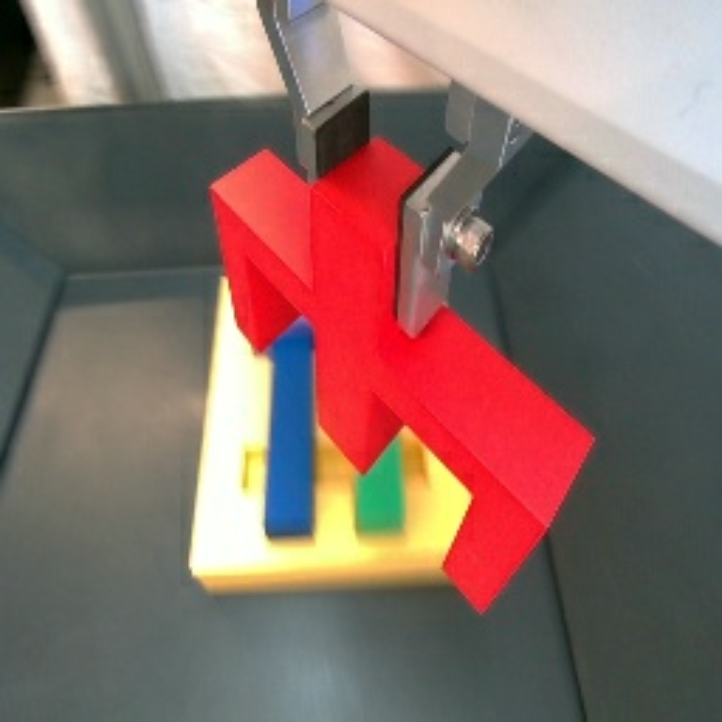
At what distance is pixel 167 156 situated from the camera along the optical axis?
0.47m

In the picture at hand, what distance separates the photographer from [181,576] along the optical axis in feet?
1.29

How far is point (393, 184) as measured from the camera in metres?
0.13

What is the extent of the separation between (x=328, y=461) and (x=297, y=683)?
13.8 cm

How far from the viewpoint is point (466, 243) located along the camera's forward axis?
111mm

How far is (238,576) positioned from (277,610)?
0.05m

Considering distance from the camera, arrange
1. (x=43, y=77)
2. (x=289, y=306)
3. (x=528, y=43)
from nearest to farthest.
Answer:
(x=528, y=43) < (x=289, y=306) < (x=43, y=77)

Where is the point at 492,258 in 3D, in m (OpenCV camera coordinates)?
(0.170, -0.094, 0.535)

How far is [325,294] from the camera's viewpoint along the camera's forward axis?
150 millimetres

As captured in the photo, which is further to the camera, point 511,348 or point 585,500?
point 511,348

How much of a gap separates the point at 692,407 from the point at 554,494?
291 millimetres

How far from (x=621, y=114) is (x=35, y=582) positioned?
1.625ft

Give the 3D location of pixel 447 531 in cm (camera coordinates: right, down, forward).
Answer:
(7.5, 10.3, 35.2)

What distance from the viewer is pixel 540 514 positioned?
12.0 centimetres

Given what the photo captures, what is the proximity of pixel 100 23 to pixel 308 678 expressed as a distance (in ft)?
1.72

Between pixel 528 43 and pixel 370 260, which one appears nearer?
pixel 528 43

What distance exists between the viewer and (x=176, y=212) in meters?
0.51

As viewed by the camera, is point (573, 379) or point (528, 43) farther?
point (573, 379)

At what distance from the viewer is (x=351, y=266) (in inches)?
5.21

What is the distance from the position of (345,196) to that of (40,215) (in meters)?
0.53

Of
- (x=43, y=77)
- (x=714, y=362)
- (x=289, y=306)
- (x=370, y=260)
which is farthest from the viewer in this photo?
(x=43, y=77)

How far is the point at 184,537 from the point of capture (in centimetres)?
40.7

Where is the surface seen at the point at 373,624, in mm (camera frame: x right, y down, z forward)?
(18, 169, 373)
